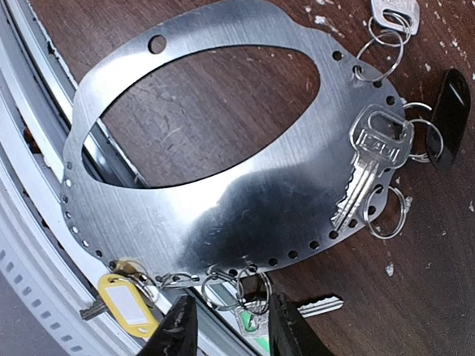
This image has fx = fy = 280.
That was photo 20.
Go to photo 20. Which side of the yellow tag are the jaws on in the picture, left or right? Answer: right
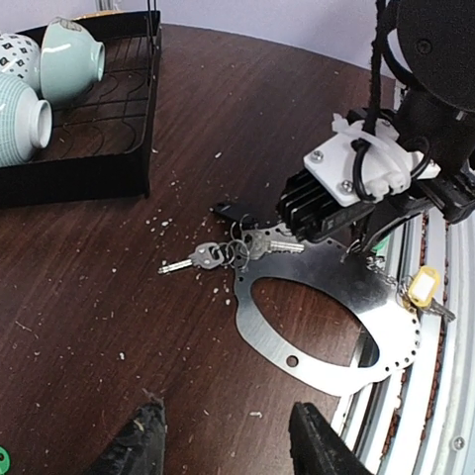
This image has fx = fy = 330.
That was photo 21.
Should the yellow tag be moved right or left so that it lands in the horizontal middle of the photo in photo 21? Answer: left
